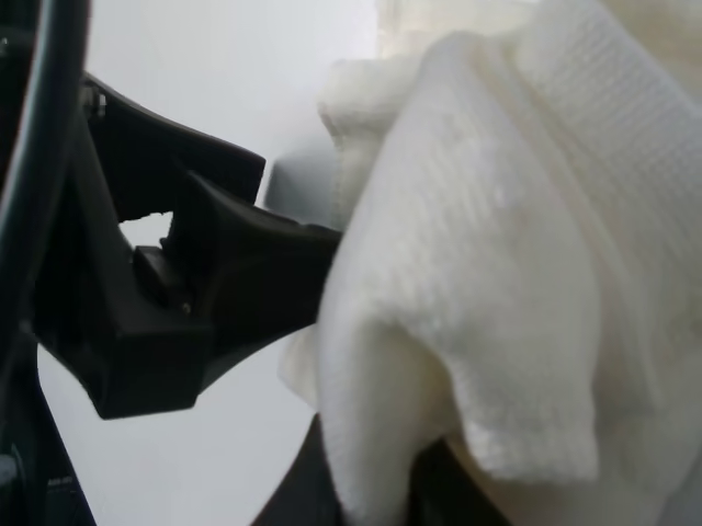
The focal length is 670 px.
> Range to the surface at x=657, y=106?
10.7 centimetres.
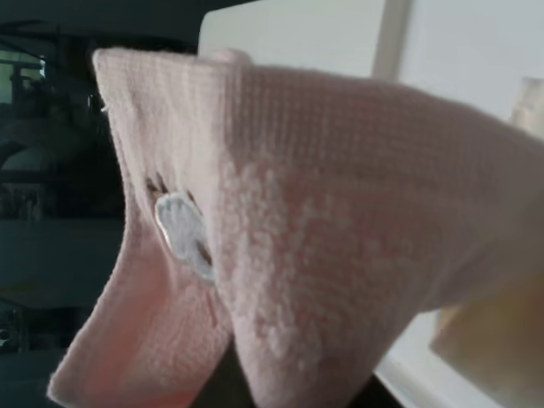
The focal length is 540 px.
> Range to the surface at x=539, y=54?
22.7 centimetres.
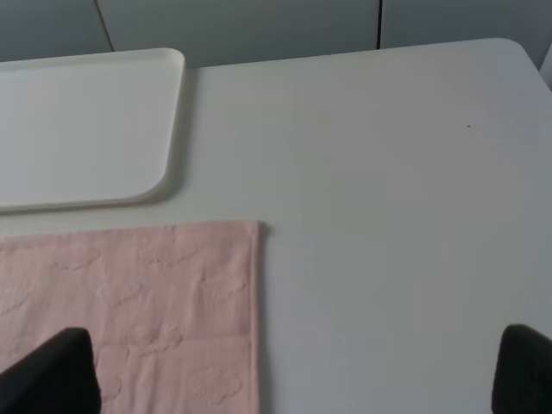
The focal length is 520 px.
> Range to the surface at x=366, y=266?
43.3 centimetres.
